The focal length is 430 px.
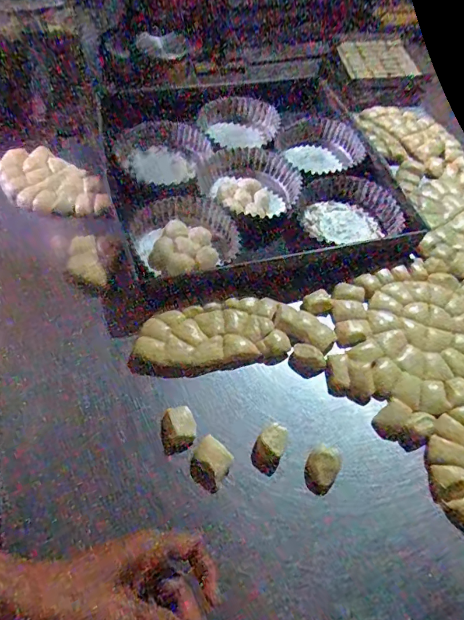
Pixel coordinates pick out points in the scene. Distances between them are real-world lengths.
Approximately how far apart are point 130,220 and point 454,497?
58.5cm

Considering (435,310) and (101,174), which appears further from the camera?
(101,174)

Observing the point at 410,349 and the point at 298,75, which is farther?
the point at 298,75

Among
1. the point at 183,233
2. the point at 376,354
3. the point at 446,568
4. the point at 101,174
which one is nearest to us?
the point at 446,568

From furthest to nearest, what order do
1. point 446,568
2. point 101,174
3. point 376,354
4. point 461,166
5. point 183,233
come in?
point 461,166 → point 101,174 → point 183,233 → point 376,354 → point 446,568

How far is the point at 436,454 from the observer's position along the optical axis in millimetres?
512

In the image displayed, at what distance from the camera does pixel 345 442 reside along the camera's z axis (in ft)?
1.729

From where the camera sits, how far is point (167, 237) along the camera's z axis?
0.660 metres

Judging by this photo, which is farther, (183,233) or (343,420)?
(183,233)

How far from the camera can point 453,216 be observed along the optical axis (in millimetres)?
736

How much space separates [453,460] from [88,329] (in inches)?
18.68

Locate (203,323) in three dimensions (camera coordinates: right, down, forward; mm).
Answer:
(-39, 18, 587)

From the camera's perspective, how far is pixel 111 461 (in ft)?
1.541

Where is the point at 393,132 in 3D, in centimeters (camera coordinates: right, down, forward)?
(32.8, -36.2, 87.0)

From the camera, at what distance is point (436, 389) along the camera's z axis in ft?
1.820

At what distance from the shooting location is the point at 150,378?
1.792 feet

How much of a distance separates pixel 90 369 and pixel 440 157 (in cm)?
74.9

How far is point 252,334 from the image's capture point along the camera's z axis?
587 millimetres

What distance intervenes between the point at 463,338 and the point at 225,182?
45.3cm

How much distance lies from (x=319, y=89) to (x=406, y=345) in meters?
0.564

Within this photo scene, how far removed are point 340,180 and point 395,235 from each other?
0.140 metres

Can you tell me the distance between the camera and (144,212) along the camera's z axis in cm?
68.9

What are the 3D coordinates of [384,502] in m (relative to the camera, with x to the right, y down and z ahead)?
(0.177, 0.224, 0.496)
